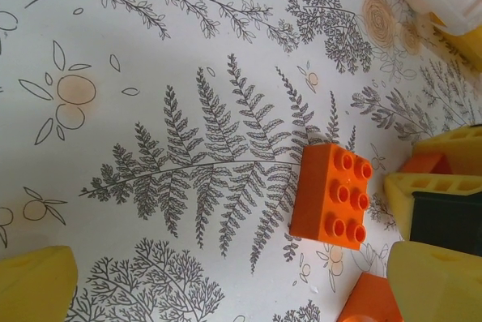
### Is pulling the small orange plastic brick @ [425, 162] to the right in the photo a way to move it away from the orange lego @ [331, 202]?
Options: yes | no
yes

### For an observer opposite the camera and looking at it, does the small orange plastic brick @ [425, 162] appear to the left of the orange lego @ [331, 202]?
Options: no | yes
yes

